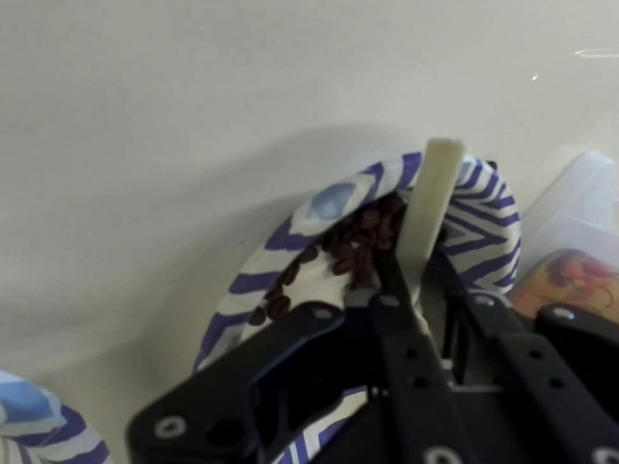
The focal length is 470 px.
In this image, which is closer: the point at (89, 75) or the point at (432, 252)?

point at (89, 75)

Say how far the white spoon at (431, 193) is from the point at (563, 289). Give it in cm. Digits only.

13.6

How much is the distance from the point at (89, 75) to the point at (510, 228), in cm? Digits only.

15.2

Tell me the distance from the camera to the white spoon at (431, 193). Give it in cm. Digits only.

14.6

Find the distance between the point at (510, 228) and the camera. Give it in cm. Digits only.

18.3

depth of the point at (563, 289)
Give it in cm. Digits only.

23.9

